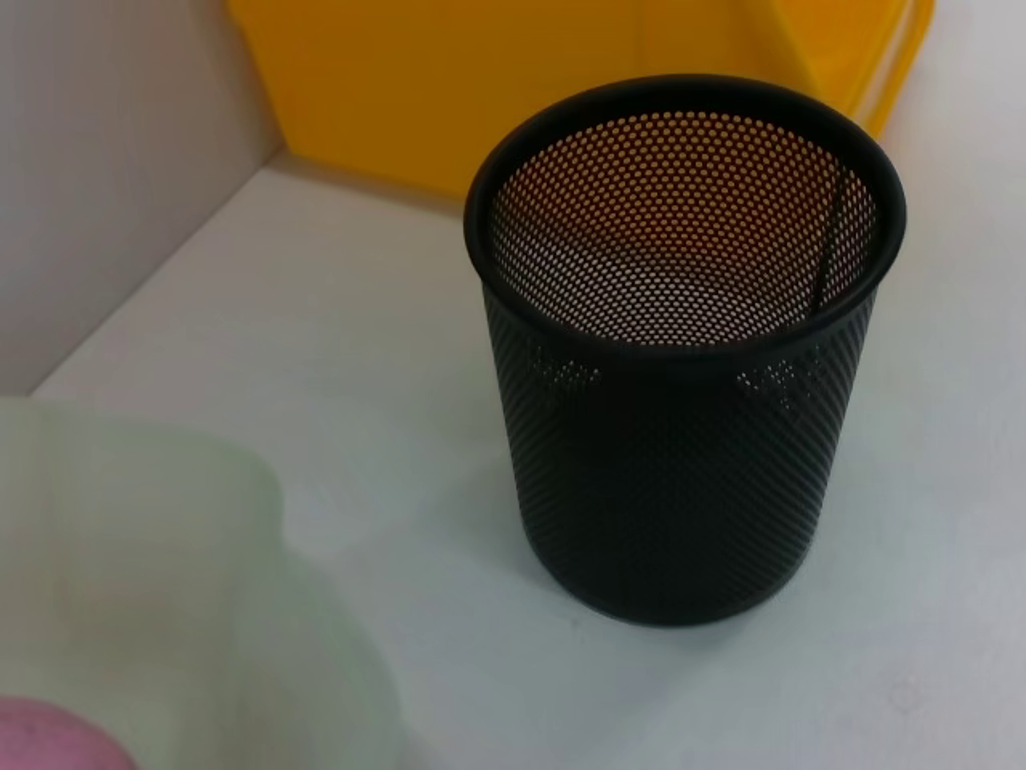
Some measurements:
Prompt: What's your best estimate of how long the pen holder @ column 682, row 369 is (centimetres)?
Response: 12.7 cm

